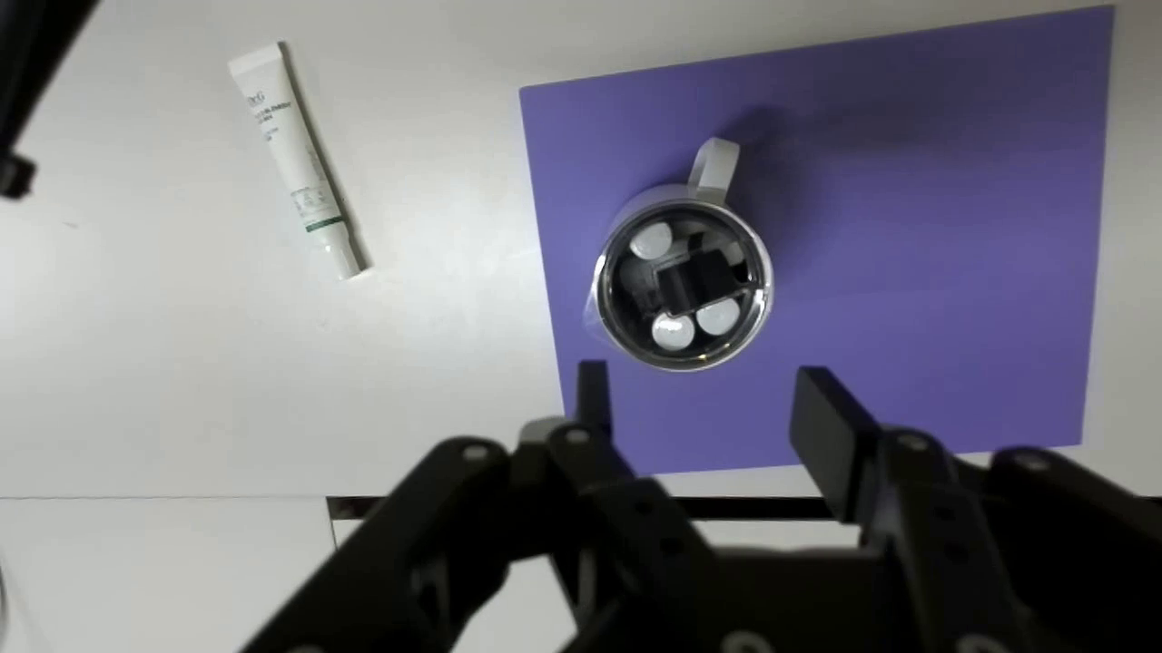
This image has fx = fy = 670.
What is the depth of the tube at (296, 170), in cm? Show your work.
Real span: about 12.7 cm
Edge pixels: (252, 53), (329, 257)
Apparent span = sqrt((329 - 252)^2 + (257 - 53)^2) = 218 px
Depth = focal length * real span / apparent span = 670 * 12.7 / 218 = 39.0 cm
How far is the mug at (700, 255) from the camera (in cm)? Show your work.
Real span: about 8.1 cm
Edge pixels: (592, 285), (760, 239)
Apparent span = sqrt((760 - 592)^2 + (285 - 239)^2) = 174 px
Depth = focal length * real span / apparent span = 670 * 8.1 / 174 = 31.2 cm
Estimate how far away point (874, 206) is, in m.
0.39
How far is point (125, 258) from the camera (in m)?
0.44
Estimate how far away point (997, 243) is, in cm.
39.3
